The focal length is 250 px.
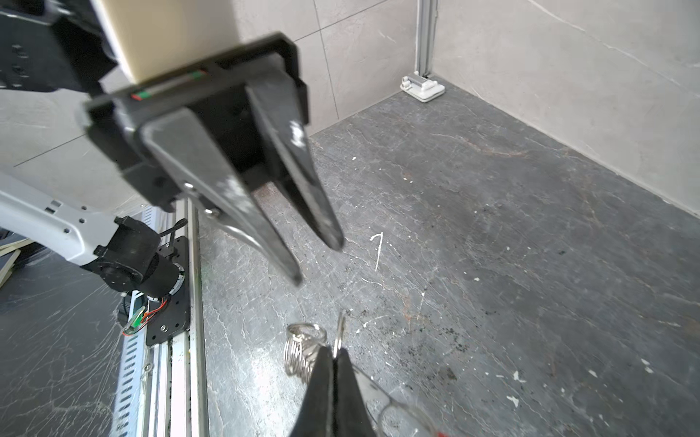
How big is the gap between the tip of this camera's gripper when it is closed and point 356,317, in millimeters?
279

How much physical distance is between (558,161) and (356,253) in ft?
1.273

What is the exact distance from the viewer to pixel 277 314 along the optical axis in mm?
388

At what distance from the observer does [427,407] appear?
11.13 inches

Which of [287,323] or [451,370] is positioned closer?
[451,370]

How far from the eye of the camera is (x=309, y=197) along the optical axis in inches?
4.60

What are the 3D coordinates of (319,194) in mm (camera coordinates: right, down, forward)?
(-7, -11, 115)

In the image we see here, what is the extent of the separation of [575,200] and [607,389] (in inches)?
9.72

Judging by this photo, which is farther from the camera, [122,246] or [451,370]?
[122,246]

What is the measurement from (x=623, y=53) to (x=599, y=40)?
38mm

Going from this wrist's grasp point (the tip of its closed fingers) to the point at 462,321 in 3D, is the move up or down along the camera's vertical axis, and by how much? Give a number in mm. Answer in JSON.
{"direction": "down", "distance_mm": 77}

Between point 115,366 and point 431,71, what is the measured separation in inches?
37.48

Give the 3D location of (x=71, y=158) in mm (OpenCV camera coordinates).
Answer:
(-591, -129, 551)

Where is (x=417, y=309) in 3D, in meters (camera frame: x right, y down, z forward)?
(0.116, 0.119, 0.345)

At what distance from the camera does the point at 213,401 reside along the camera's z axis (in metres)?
0.338

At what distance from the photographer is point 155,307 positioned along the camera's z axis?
1.423 ft

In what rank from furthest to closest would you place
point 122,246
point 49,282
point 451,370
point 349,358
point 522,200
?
point 49,282 > point 522,200 > point 122,246 > point 451,370 > point 349,358

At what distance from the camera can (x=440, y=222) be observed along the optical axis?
0.414 metres

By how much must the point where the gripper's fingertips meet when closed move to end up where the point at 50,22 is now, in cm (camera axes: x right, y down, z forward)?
(-14.9, -14.9, 3.6)

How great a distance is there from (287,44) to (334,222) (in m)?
0.100

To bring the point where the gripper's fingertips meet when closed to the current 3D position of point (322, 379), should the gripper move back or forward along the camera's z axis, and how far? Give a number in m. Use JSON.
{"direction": "back", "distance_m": 0.020}

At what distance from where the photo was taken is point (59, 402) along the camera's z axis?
38.4cm

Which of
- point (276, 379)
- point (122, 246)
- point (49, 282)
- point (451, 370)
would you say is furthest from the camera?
point (49, 282)

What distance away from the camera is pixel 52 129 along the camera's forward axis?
0.508 m

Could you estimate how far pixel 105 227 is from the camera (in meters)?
0.345

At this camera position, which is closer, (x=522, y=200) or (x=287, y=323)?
(x=287, y=323)

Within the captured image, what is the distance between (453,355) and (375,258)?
162 mm
